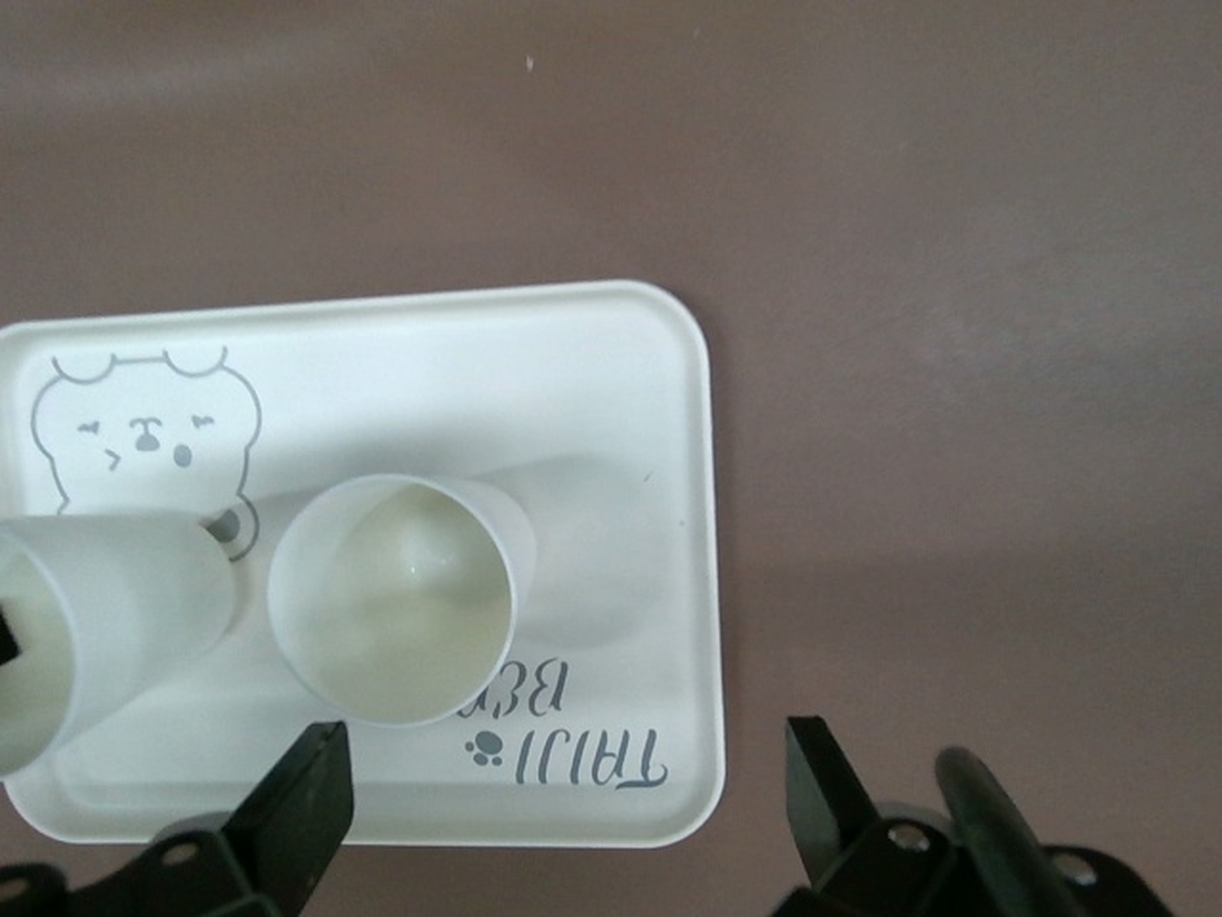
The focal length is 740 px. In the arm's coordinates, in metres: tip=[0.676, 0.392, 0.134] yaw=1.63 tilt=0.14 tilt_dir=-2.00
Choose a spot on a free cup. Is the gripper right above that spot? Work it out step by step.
Free cup: at (392, 597)
Where the gripper would land: (625, 594)
Offset right in the image ~ -0.089 m
Offset up in the image ~ 0.001 m
Image right, in the arm's axes = (cos(yaw), sin(yaw)) = (cos(1.63), sin(1.63)) = (-0.059, 0.998)
Image up, in the arm's axes = (-sin(yaw), cos(yaw)) = (-0.998, -0.059)
Move = offset right * image right + offset up * image up = -0.089 * (-0.059, 0.998) + 0.001 * (-0.998, -0.059) = (0.004, -0.089) m
Target = tip + move = (0.676, 0.392) + (0.004, -0.089) = (0.680, 0.303) m
Length of the move = sqrt(0.004**2 + (-0.089)**2) = 0.089 m
Lined up (within 0.02 m)? 0.089 >= 0.02, so no
